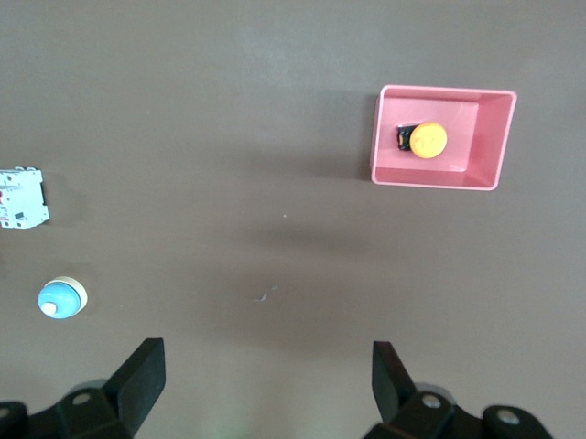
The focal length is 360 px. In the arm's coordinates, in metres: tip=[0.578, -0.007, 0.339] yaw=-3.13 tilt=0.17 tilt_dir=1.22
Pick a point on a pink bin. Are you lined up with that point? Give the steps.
Pink bin: at (474, 116)
Where the gripper would land: (299, 197)
Gap right in the picture ~ 0.225 m
Gap up in the picture ~ 0.105 m
Picture right, in the arm's axes = (cos(yaw), sin(yaw)) = (cos(-3.13), sin(-3.13)) = (-1.000, -0.012)
Picture up, in the arm's axes = (-sin(yaw), cos(yaw)) = (0.012, -1.000)
Move = gap right * picture right + gap up * picture up = 0.225 * (-1.000, -0.012) + 0.105 * (0.012, -1.000) = (-0.224, -0.108) m
Target = tip + move = (0.578, -0.007) + (-0.224, -0.108) = (0.354, -0.115) m
Distance to move = sqrt((-0.224)**2 + (-0.108)**2) = 0.249 m
Lined up (within 0.02 m)? 0.249 >= 0.02, so no
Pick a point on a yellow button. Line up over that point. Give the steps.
Yellow button: at (428, 141)
Where the gripper would land: (299, 197)
Gap right in the picture ~ 0.144 m
Gap up in the picture ~ 0.079 m
Picture right, in the arm's axes = (cos(yaw), sin(yaw)) = (cos(-3.13), sin(-3.13)) = (-1.000, -0.012)
Picture up, in the arm's axes = (-sin(yaw), cos(yaw)) = (0.012, -1.000)
Move = gap right * picture right + gap up * picture up = 0.144 * (-1.000, -0.012) + 0.079 * (0.012, -1.000) = (-0.143, -0.081) m
Target = tip + move = (0.578, -0.007) + (-0.143, -0.081) = (0.435, -0.088) m
Distance to move = sqrt((-0.143)**2 + (-0.081)**2) = 0.164 m
Already lined up (within 0.02 m)? 0.164 >= 0.02, so no
